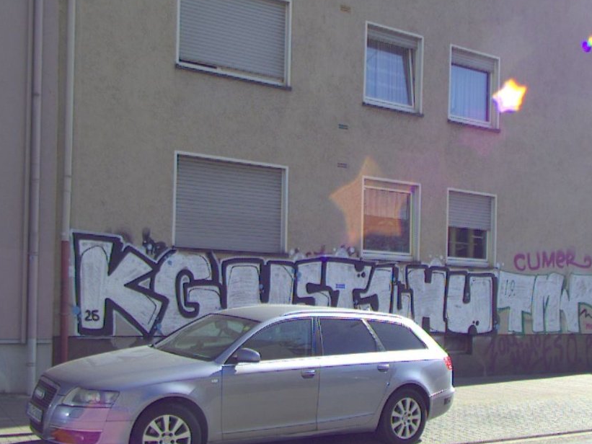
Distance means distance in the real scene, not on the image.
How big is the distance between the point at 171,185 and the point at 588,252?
10.4 meters

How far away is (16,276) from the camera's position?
974cm

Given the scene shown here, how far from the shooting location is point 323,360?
7231mm

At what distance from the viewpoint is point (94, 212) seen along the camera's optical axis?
34.3 ft

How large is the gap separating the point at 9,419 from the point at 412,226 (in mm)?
8503

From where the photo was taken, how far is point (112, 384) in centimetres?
608

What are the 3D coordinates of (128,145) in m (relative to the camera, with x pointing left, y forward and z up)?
(2.54, 10.83, 1.11)

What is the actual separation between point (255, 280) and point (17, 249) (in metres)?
3.87

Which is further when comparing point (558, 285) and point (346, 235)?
point (558, 285)

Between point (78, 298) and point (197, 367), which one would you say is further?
point (78, 298)

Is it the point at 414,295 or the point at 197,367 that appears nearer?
the point at 197,367

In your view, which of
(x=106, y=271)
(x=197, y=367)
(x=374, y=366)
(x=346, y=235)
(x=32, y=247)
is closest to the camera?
(x=197, y=367)

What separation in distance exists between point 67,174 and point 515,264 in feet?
31.5

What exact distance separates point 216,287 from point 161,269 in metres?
1.03

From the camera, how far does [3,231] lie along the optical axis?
9689 mm

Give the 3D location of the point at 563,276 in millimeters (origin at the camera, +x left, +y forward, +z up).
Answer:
(-6008, 16200, -1194)

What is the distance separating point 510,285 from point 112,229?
342 inches

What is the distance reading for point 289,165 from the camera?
40.7ft

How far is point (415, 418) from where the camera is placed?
7.73 metres

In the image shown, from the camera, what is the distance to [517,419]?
9.28 m

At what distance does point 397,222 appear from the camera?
1470 centimetres

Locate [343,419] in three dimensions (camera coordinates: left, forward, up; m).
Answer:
(-0.50, 7.32, -2.00)

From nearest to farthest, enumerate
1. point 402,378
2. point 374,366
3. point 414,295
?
1. point 374,366
2. point 402,378
3. point 414,295
